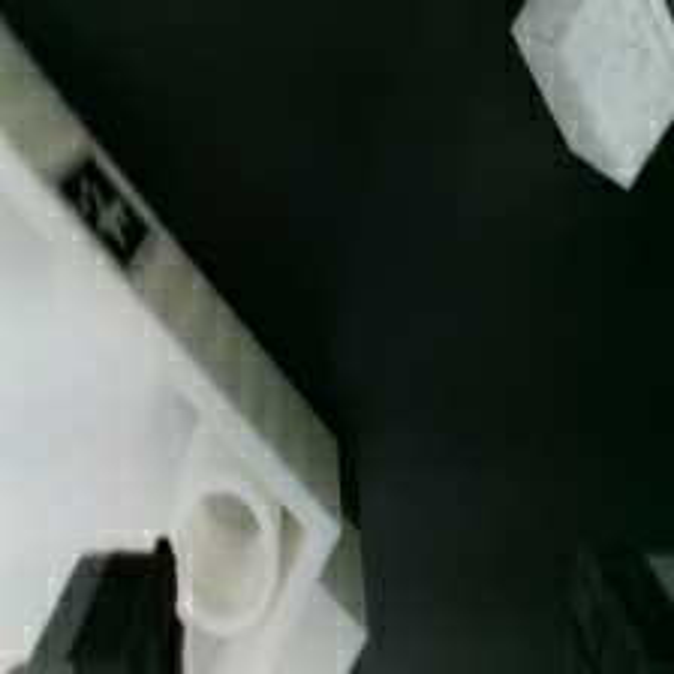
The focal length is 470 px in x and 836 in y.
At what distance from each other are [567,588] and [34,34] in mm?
212

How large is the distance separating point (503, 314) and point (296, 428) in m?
0.073

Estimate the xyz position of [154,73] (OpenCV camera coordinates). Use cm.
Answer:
(-5.4, -4.2, 13.9)

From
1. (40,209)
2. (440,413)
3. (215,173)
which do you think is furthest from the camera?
(440,413)

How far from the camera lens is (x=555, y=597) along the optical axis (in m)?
0.189

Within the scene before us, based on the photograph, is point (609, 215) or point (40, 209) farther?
point (609, 215)

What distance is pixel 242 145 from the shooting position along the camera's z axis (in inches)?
5.68

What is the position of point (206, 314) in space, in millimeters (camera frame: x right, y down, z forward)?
(-41, -3, 142)

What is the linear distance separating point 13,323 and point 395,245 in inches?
4.86

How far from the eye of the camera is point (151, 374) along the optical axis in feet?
0.520

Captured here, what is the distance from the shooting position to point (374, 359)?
16.2cm

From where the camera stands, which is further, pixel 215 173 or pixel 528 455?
pixel 528 455

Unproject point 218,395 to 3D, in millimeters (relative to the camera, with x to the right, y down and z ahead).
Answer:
(-34, 10, 129)

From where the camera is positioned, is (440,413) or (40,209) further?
(440,413)

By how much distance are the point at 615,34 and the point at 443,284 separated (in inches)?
2.47

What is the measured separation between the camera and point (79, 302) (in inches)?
6.00

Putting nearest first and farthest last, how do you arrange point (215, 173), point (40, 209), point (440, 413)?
point (40, 209), point (215, 173), point (440, 413)

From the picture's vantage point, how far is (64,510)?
6.63 inches

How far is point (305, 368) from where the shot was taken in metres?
0.162

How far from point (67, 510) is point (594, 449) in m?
0.190

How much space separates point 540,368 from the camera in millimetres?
167

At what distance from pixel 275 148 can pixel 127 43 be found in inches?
1.75

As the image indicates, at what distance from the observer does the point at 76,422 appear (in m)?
0.162
